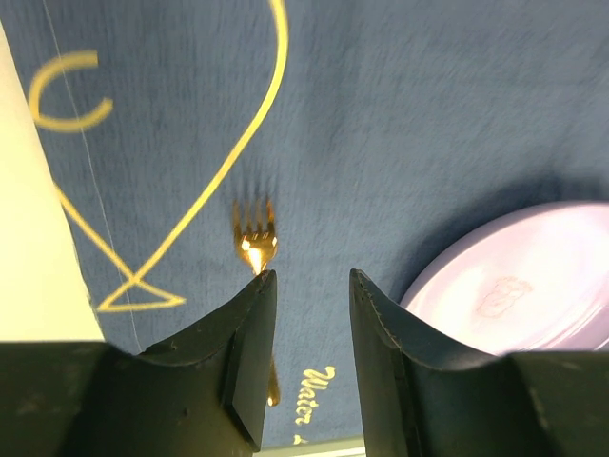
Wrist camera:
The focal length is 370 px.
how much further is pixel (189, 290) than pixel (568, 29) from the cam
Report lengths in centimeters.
5.3 centimetres
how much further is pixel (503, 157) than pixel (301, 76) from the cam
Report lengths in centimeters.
4.3 centimetres
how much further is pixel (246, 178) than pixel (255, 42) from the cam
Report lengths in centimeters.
3.6 centimetres
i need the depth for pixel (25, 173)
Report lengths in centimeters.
17.0 centimetres
